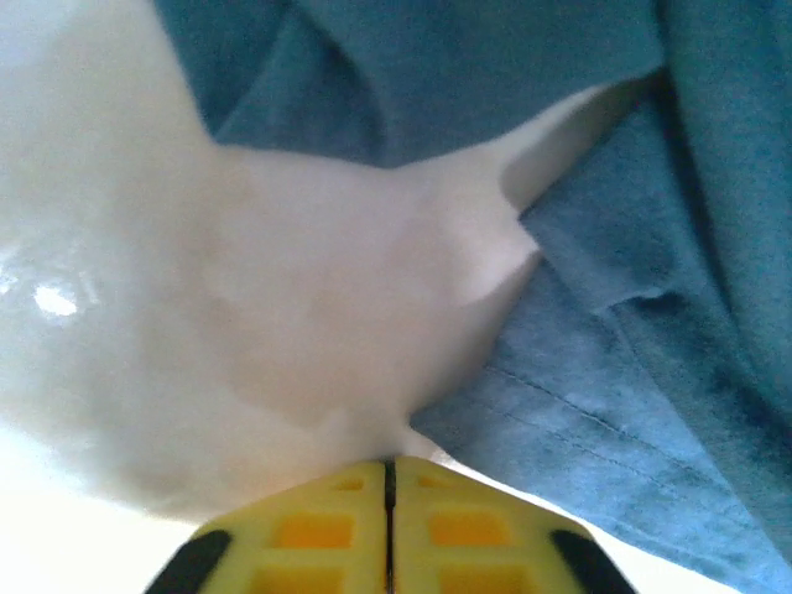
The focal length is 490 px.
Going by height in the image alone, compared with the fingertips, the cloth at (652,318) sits higher.
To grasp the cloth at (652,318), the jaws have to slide right.
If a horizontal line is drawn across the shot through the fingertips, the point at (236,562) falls below it.
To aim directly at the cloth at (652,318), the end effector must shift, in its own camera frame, up.
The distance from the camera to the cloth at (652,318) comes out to 8.0 cm.
